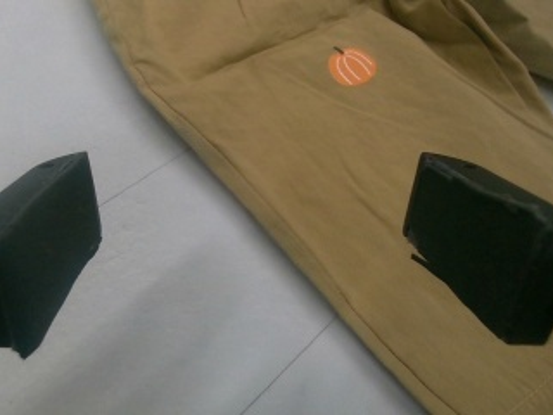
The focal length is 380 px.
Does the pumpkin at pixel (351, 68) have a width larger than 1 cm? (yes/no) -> Yes.
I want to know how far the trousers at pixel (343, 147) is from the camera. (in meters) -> 0.173
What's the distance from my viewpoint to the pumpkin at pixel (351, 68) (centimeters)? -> 19.5
